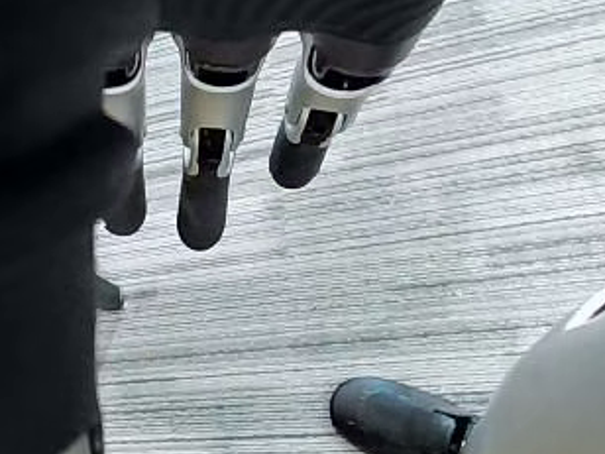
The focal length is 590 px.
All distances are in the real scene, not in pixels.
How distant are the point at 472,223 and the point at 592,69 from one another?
0.550ft

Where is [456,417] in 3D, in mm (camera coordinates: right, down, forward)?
(120, 154, 510)

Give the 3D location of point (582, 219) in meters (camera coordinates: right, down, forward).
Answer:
(0.225, -0.004, 0.564)

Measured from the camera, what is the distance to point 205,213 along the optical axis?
0.177 meters

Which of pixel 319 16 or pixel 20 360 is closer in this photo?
pixel 20 360

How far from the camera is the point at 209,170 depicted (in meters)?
0.158

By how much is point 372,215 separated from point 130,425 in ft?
1.014

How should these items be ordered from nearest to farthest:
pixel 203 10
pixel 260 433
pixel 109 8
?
1. pixel 109 8
2. pixel 203 10
3. pixel 260 433

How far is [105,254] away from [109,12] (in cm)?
59.7

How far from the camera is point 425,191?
1.926 feet

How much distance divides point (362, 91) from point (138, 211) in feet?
0.257

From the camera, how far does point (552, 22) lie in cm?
61.7

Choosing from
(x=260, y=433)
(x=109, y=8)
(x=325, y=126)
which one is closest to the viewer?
(x=109, y=8)

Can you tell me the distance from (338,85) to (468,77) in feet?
1.678

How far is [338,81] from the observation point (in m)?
0.131

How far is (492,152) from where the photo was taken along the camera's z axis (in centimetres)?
59.0

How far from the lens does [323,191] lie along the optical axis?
599 millimetres

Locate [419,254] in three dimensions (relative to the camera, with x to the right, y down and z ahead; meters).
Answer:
(0.101, 0.026, 0.571)

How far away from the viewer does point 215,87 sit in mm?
127

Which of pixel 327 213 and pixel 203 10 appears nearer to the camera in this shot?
pixel 203 10

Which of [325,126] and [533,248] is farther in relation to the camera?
[533,248]

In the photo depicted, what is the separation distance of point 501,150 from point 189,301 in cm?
31.5

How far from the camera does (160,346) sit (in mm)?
573
